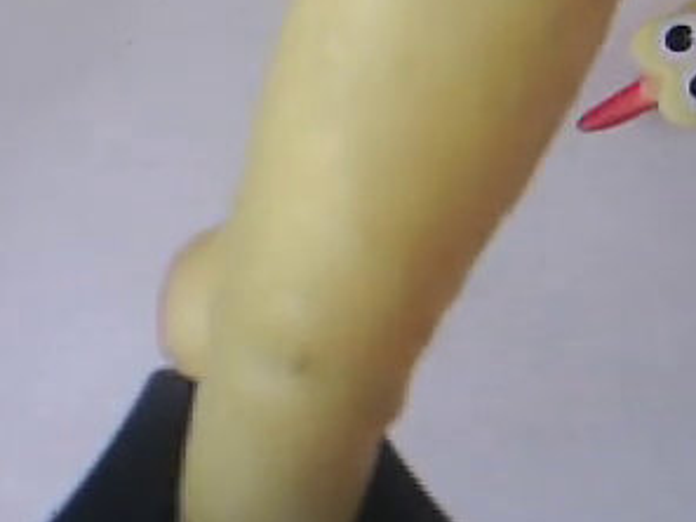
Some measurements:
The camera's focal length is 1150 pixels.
[request] Estimate how far from the lens the surface at <90, 208> is. No need to be exact.
[reply] ~33 cm.
[request] Measure how far the surface at <128, 372> and the surface at <90, 208> are from each other. No need to be exact.
[reply] ~5 cm.
[request] Could you check if the surface at <302, 407> is closer to the camera than 10 cm?
[reply] Yes.
[request] depth from camera for the surface at <574, 462>
No need to be exact.
[reply] ~30 cm.
[request] Distance from the surface at <386, 177> to the surface at <541, 492>? No need to be exact.
[reply] ~24 cm.
[request] What's the depth to the surface at <541, 492>? No need to be exact.
[reply] ~30 cm.
